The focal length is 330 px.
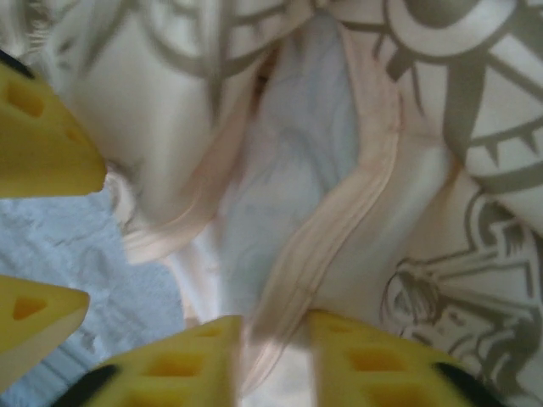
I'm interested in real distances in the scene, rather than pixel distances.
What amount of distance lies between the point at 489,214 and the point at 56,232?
25.5 cm

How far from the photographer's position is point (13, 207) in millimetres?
251

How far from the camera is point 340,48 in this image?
80 millimetres

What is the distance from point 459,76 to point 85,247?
22.9 centimetres

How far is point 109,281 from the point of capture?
0.693ft

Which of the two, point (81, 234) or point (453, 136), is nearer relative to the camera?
point (453, 136)

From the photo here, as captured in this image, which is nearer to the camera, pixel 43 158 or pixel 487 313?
pixel 487 313

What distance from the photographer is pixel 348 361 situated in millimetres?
65

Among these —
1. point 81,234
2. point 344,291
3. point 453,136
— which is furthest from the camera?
point 81,234

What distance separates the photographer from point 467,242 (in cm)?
6.8

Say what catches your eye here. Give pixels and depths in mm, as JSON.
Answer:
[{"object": "inside-out t-shirt", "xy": [476, 127], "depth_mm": 60}]

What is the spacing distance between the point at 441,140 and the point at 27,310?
3.67 inches

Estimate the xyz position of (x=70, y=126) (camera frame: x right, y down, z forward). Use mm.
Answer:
(-63, -24, 102)

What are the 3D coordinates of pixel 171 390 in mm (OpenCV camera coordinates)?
(-18, 33, 58)

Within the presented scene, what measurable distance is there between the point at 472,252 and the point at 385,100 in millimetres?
38

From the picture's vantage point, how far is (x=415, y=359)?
65mm

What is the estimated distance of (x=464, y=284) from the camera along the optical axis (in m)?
0.071

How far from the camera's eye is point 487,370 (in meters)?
0.075
